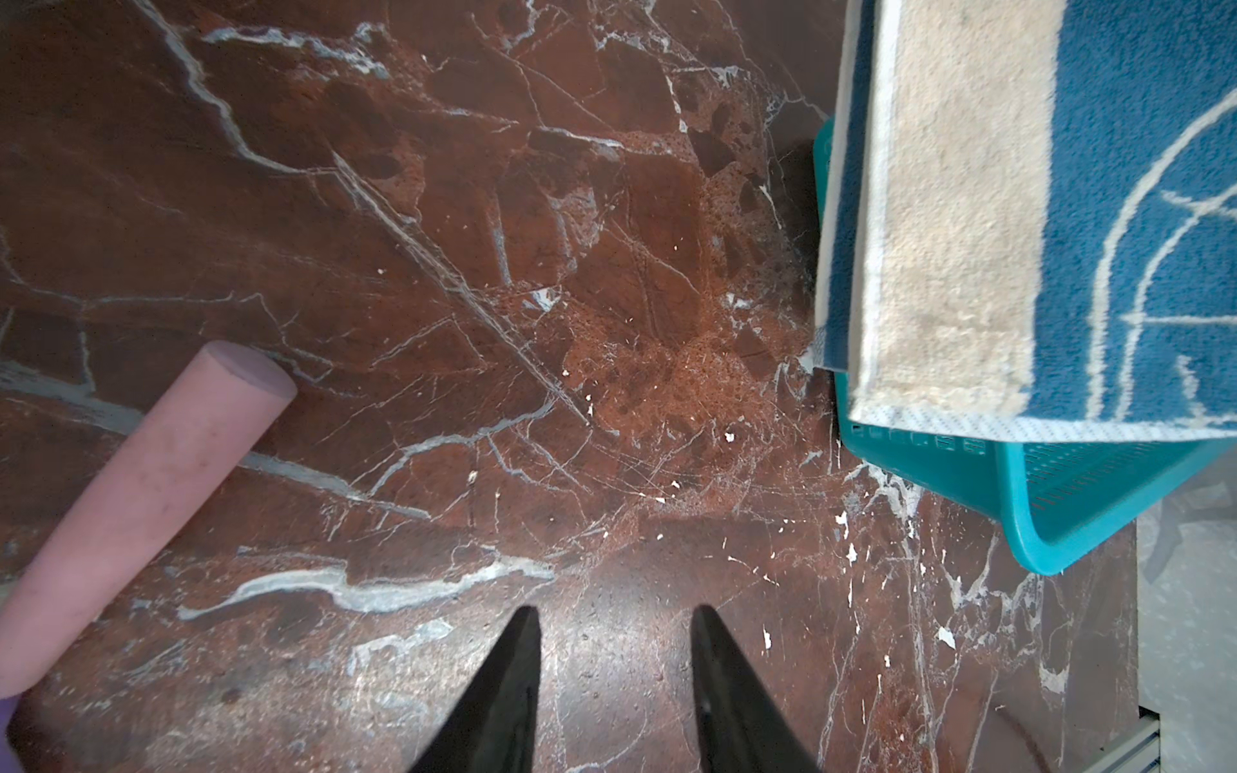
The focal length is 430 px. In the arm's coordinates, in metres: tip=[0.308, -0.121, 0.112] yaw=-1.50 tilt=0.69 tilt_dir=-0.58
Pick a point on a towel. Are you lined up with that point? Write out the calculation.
Towel: at (1033, 216)
Spot straight below the gripper: (502, 526)
Gap right in the picture ≈ 0.162 m
Gap up in the picture ≈ 0.112 m
Picture right, in the arm's axes = (cos(yaw), sin(yaw)) = (cos(-1.50), sin(-1.50)) = (0.071, -0.997)
Picture up, in the arm's axes = (-sin(yaw), cos(yaw)) = (0.997, 0.071)
Move = gap right × picture right + gap up × picture up = 0.162 × (0.071, -0.997) + 0.112 × (0.997, 0.071) = (0.123, -0.154) m
New position = tip + move = (0.308, -0.121) + (0.123, -0.154) = (0.431, -0.275) m
Length of the move = √(0.123² + (-0.154)²) = 0.197 m
Lined up (within 0.02 m)? 0.197 ≥ 0.02, so no
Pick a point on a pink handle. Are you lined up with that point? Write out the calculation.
Pink handle: at (212, 414)
Spot straight below the gripper: (502, 526)
Gap right in the picture ≈ -0.088 m
Gap up in the picture ≈ 0.045 m
Picture right, in the arm's axes = (cos(yaw), sin(yaw)) = (cos(-1.50), sin(-1.50)) = (0.071, -0.997)
Picture up, in the arm's axes = (-sin(yaw), cos(yaw)) = (0.997, 0.071)
Move = gap right × picture right + gap up × picture up = -0.088 × (0.071, -0.997) + 0.045 × (0.997, 0.071) = (0.039, 0.091) m
New position = tip + move = (0.308, -0.121) + (0.039, 0.091) = (0.347, -0.030) m
Length of the move = √(0.039² + 0.091²) = 0.099 m
Lined up (within 0.02 m)? 0.099 ≥ 0.02, so no
